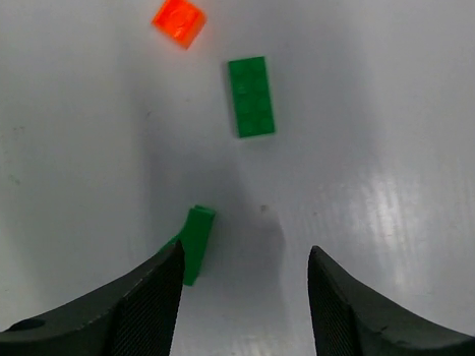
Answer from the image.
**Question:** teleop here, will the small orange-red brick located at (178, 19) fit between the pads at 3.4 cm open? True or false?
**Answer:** true

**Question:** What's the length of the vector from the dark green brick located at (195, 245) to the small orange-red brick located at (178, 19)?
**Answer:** 9.1 cm

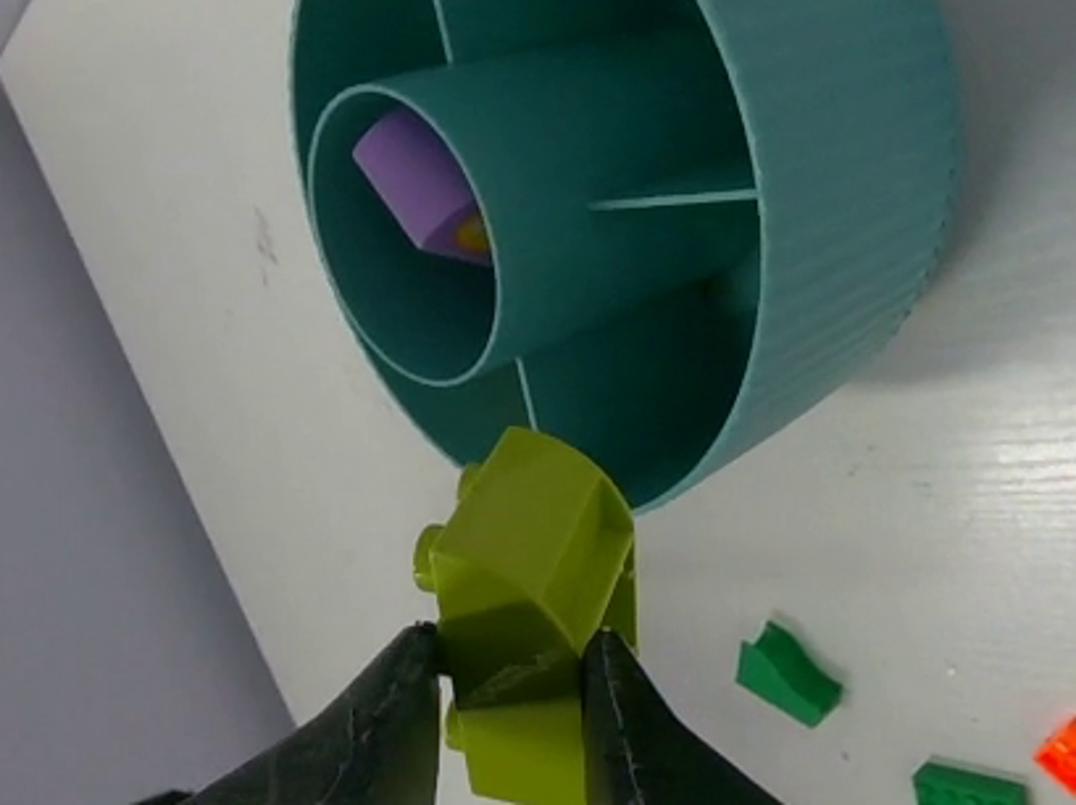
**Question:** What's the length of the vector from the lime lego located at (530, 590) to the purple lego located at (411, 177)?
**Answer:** 10.0 cm

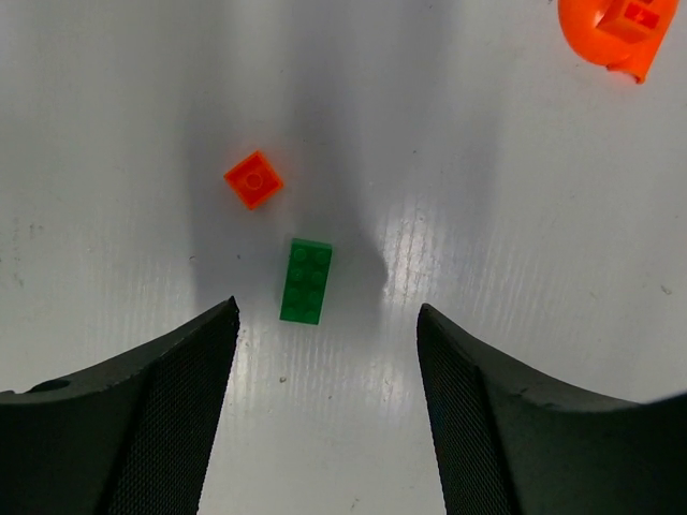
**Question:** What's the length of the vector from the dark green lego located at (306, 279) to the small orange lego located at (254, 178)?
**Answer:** 4.3 cm

